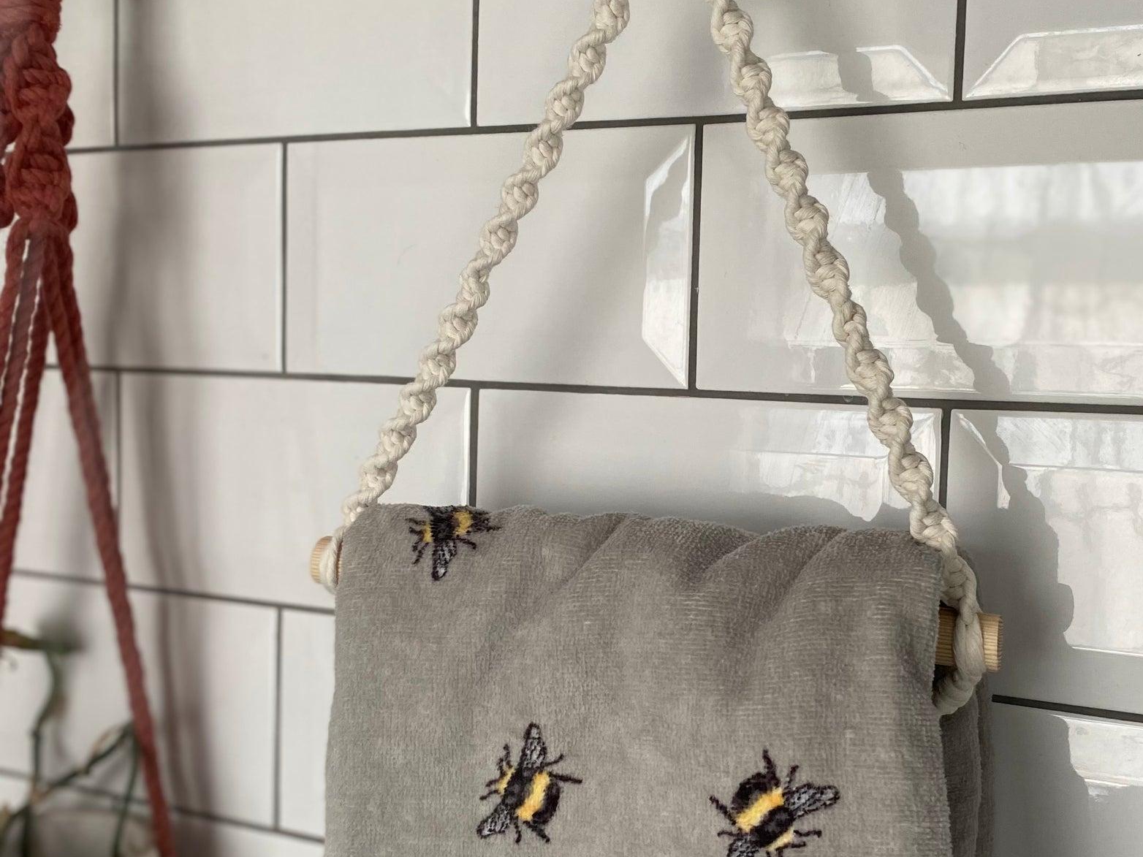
Question: The wooden dowel rod: how long? [centimeters] Leave out the unit.
Answer: 20.4

Question: What is the distance between the looped rope hanger at (769, 127) and the wooden dowel rod at (943, 622), measured point to point? [centimeters] Leave out the unit.
Answer: 16.0

